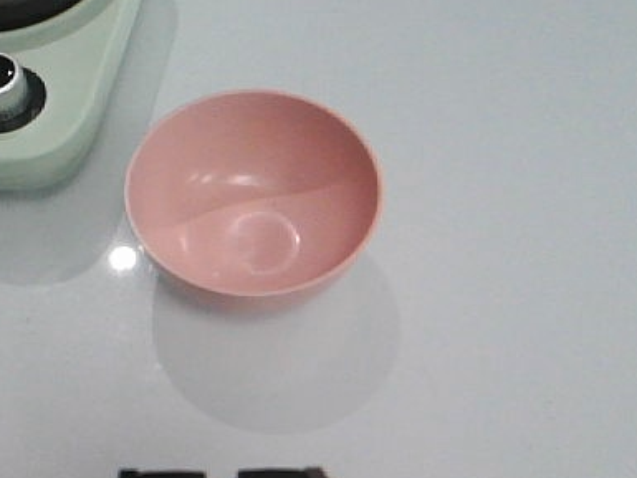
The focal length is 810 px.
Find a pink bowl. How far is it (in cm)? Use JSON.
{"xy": [253, 186], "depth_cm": 47.5}
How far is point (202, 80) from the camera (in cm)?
53.8
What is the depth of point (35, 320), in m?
0.45
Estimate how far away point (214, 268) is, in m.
0.47
